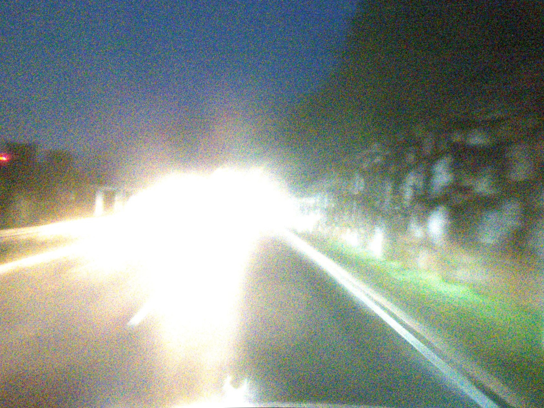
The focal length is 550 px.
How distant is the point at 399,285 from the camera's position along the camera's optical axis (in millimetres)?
9007

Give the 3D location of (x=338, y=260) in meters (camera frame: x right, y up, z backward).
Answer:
(1.68, -1.36, -13.94)

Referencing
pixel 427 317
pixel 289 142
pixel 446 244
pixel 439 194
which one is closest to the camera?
pixel 427 317

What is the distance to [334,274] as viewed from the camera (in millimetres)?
11846

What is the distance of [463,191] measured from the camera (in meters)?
9.14

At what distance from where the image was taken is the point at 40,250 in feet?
51.4

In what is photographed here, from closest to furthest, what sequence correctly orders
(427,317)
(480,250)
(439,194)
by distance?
(427,317) → (480,250) → (439,194)

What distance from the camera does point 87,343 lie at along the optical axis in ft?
19.3

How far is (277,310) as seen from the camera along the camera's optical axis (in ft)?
25.5

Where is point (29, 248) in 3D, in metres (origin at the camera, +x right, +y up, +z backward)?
(-6.75, -1.17, -15.22)

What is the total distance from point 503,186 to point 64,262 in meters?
10.4

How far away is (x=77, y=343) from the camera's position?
5.81 m

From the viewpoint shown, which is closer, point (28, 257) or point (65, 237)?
point (28, 257)

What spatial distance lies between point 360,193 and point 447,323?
36.8 ft

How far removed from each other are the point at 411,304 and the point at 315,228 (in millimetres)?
19443

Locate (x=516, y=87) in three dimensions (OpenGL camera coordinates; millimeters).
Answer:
(3441, 1558, -7745)

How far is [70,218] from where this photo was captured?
19389 mm

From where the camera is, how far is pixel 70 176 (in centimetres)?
1926

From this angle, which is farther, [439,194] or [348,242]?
[348,242]

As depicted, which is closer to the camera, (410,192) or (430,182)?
(430,182)

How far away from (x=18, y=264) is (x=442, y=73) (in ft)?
59.1

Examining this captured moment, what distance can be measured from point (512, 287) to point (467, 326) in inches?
45.0

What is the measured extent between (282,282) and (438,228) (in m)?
3.04
